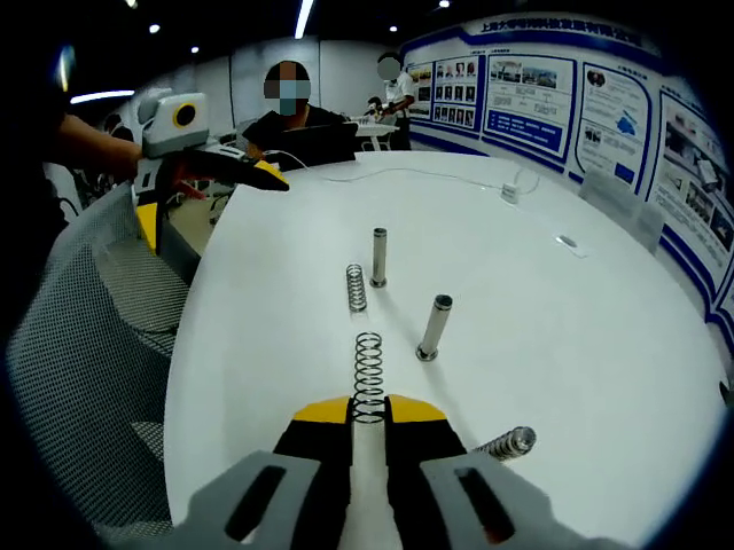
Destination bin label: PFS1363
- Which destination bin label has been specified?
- The specified destination bin label is PFS1363.
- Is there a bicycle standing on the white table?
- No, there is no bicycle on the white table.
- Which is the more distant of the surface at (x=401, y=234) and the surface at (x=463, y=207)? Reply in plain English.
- In this photo, of the surface at (x=401, y=234) and the surface at (x=463, y=207), the more distant one is the surface at (x=463, y=207).
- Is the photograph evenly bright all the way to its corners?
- No, the corners of the photograph are dark.
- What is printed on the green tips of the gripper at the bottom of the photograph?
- The gripper tips at the bottom are yellow and black rather than green, and no printing is visible on them.
